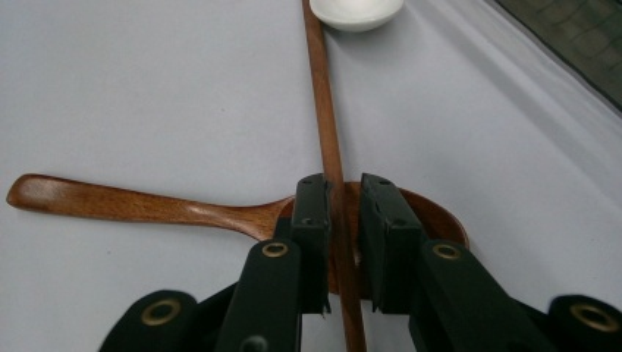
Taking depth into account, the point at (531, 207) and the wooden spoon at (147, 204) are 15.1 cm apart.
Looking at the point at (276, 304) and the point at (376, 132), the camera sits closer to the point at (276, 304).
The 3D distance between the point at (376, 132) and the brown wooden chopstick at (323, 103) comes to 2.6 cm.
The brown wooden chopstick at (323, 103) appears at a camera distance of 13.9 cm.
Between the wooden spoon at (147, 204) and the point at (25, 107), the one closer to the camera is the wooden spoon at (147, 204).
